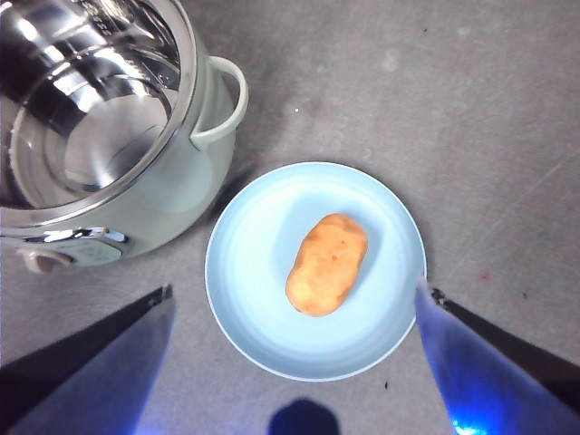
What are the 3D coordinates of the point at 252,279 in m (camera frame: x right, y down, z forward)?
(-0.043, 0.061, 0.390)

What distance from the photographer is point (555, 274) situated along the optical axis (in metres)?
0.375

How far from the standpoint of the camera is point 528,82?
0.429m

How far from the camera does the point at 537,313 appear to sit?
367 millimetres

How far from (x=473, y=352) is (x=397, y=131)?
0.357 metres

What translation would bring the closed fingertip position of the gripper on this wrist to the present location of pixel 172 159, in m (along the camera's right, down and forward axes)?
(-0.093, -0.069, 0.171)

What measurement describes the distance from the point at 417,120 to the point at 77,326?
39.8 centimetres

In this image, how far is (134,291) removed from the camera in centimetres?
40.3

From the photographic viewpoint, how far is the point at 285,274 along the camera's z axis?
39.0 centimetres

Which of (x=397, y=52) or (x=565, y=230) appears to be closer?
(x=565, y=230)

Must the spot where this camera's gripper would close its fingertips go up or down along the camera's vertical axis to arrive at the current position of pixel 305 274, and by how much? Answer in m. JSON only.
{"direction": "down", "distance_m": 0.022}

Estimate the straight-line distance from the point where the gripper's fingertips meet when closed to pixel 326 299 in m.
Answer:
0.210

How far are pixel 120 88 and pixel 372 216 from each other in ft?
0.965

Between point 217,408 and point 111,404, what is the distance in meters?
0.307

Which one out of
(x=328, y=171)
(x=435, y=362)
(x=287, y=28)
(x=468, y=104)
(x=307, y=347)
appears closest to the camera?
(x=435, y=362)

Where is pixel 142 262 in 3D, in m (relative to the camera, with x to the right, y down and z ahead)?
(-0.155, 0.046, 0.410)

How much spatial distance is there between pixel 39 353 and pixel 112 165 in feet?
1.225

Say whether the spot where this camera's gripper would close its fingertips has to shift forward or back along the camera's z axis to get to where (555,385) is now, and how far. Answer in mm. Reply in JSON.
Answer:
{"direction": "back", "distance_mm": 59}

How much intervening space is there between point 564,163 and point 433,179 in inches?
4.96

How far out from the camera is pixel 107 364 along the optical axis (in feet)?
0.291

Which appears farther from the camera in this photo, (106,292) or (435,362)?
(106,292)

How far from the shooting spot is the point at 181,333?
388 mm

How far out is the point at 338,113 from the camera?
1.442 feet

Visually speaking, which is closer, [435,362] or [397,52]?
[435,362]

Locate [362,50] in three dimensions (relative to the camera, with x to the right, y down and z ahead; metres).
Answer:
(0.073, -0.186, 0.459)

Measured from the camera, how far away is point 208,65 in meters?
0.323

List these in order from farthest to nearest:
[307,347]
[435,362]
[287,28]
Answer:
[287,28], [307,347], [435,362]
